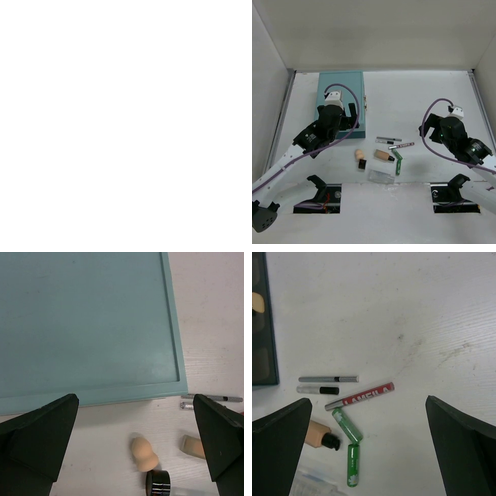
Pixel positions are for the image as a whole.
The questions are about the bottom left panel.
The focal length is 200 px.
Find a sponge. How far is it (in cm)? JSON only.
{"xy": [145, 454], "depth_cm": 33.2}
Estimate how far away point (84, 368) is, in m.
0.207
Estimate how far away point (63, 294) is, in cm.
21.6
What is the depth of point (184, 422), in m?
0.384
